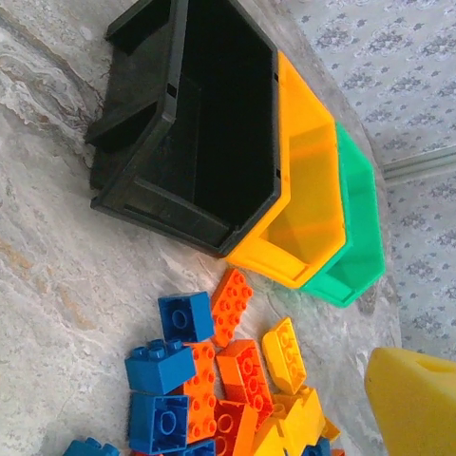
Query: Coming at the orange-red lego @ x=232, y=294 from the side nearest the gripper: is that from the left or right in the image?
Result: left
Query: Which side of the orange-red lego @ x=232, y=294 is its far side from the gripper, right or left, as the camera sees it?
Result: right
